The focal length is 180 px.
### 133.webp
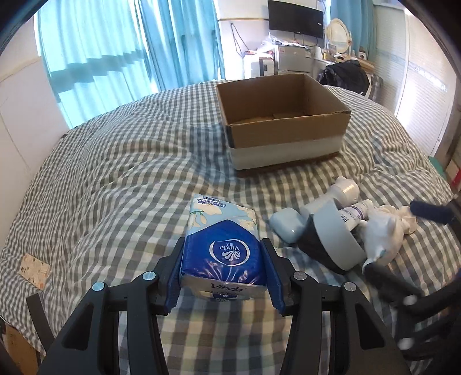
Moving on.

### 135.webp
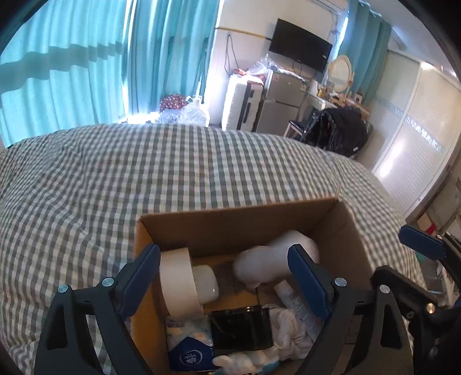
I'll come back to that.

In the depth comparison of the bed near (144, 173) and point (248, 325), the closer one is point (248, 325).
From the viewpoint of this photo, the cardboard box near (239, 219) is one hundred sixty-five millimetres away.
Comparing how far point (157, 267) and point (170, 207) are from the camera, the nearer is point (157, 267).
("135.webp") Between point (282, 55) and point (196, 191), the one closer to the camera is point (196, 191).
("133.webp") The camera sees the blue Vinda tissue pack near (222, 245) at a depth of one hundred millimetres.
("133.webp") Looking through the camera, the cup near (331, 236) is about one hundred forty-one millimetres away.
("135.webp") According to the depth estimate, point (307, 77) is one thousand five hundred forty-one millimetres from the camera.
